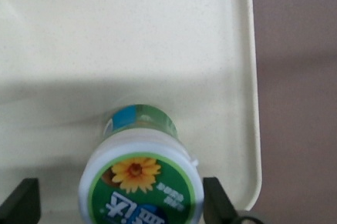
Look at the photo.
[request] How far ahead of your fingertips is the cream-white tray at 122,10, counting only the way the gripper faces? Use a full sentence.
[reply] The forward distance from the fingertips along the gripper's pointing direction to the cream-white tray at 122,10 is 5.6 cm.
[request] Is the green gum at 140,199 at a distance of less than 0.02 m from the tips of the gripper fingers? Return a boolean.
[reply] False
